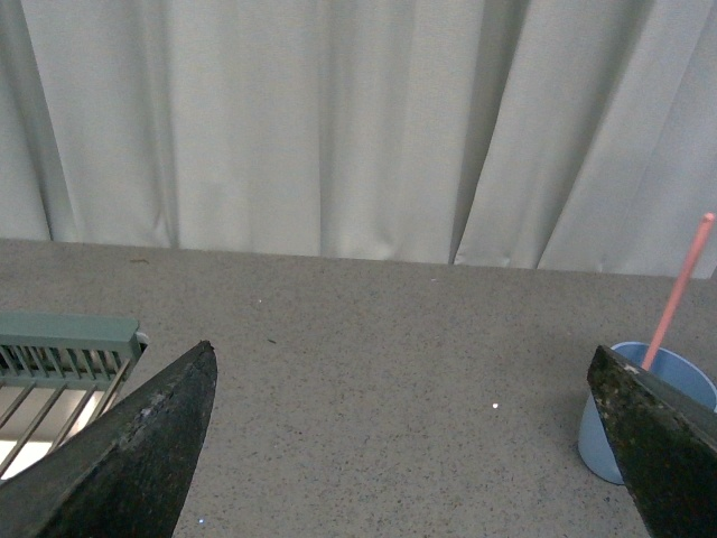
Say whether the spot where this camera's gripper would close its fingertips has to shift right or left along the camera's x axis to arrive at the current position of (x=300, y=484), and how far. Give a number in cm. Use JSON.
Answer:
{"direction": "left", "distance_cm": 5.6}

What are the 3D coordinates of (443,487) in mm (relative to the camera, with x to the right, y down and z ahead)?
(72, 178, 375)

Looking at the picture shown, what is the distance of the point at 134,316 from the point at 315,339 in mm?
219

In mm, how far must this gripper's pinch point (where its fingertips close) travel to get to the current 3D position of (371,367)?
390

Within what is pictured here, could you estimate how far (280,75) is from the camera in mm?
519

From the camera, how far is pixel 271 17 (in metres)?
0.487

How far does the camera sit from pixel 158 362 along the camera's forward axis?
476 mm

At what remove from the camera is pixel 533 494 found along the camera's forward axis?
37.5cm

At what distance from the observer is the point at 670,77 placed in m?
0.503

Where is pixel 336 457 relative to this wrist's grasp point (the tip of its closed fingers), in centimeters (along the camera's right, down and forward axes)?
(-2.8, 13.8, 28.9)

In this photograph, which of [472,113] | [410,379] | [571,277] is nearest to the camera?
[410,379]

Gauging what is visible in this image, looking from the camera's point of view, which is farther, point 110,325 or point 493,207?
point 493,207

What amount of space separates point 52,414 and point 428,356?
401 mm

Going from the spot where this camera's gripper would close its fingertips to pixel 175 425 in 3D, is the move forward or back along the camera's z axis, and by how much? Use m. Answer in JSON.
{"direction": "back", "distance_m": 0.022}

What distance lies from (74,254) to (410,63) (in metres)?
0.522

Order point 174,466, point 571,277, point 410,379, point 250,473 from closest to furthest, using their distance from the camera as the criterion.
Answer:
point 174,466, point 250,473, point 410,379, point 571,277

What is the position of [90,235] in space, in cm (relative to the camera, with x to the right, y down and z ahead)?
(-38.9, -5.8, 64.4)

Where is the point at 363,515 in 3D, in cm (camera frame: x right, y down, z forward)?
(0.4, 18.9, 35.2)

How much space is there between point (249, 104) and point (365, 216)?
0.684 feet

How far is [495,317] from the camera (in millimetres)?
568

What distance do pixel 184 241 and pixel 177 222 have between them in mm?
29

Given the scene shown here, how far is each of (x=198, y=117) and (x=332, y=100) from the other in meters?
0.166

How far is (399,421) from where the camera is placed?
427 mm

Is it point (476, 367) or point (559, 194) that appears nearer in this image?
point (476, 367)

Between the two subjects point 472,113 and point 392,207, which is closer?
point 472,113

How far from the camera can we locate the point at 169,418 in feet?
0.256

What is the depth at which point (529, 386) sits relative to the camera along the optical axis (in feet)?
1.561
